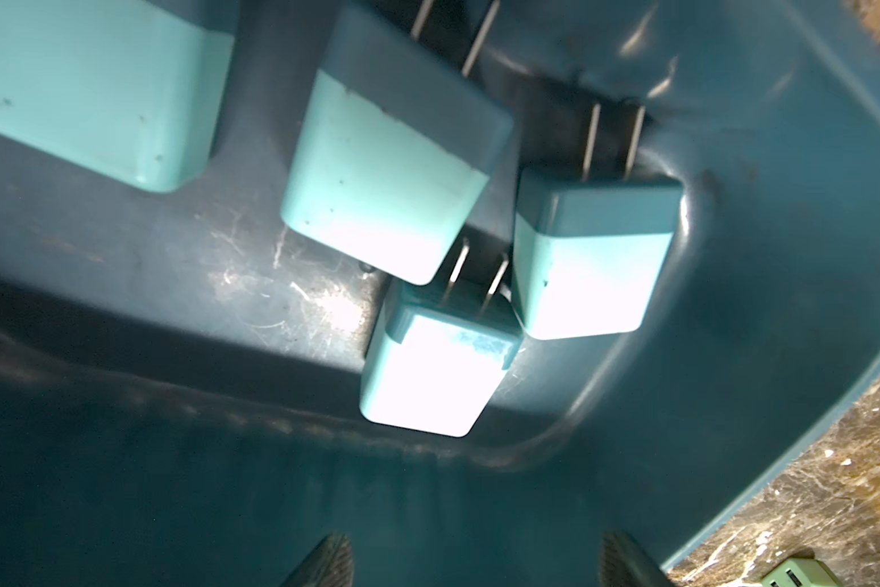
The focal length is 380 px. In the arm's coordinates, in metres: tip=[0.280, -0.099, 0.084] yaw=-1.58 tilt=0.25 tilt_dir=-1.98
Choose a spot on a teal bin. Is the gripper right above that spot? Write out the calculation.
Teal bin: pixel (158, 446)
Spot straight below the gripper: (445, 427)
Offset right in the image ≈ -0.090 m
Offset up in the image ≈ 0.001 m
Image right, in the arm's axes = (cos(yaw), sin(yaw)) = (cos(-1.58), sin(-1.58)) = (-0.009, -1.000)
Image up, in the arm's axes = (-sin(yaw), cos(yaw)) = (1.000, -0.009)
Move = offset right × image right + offset up × image up = -0.090 × (-0.009, -1.000) + 0.001 × (1.000, -0.009) = (0.002, 0.090) m
Target = tip + move = (0.280, -0.099) + (0.002, 0.090) = (0.282, -0.009) m
Distance to move = √(0.002² + 0.090²) = 0.090 m
Lined up (within 0.02 m)? 0.090 ≥ 0.02, so no
